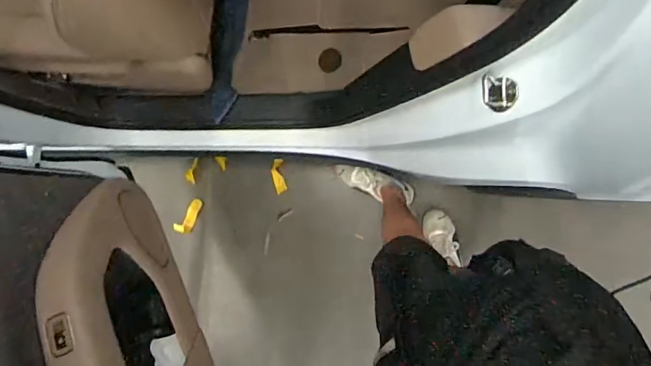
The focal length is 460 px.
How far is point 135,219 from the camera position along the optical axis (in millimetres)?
1074

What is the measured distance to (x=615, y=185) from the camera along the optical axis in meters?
0.655

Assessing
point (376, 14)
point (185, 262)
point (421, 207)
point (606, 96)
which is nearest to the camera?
point (606, 96)

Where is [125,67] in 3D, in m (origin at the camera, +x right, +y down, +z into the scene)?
(-0.473, -0.273, 1.103)

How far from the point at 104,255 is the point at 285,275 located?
835 millimetres

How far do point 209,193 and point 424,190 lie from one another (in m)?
0.739

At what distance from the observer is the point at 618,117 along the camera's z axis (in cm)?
58.3

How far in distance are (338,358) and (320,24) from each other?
109.3 centimetres

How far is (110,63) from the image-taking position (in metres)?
1.080

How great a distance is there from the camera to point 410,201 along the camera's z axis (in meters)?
1.464

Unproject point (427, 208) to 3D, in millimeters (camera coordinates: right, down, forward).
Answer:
(328, 81, 1485)

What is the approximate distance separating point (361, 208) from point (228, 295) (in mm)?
610

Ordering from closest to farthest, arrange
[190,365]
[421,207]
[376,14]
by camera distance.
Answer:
[190,365]
[376,14]
[421,207]

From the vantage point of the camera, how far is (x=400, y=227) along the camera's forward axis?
1251mm

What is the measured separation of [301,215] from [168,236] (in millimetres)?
468

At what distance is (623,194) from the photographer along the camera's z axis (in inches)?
25.52

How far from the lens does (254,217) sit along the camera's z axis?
1.651 metres

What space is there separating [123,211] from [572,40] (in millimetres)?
924

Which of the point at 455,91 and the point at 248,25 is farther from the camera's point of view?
the point at 248,25

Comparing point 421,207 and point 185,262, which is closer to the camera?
point 421,207

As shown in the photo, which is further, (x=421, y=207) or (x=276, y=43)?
(x=421, y=207)

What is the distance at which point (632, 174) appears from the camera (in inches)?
24.26

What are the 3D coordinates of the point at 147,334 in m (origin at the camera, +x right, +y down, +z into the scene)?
(-0.392, 0.333, 1.022)
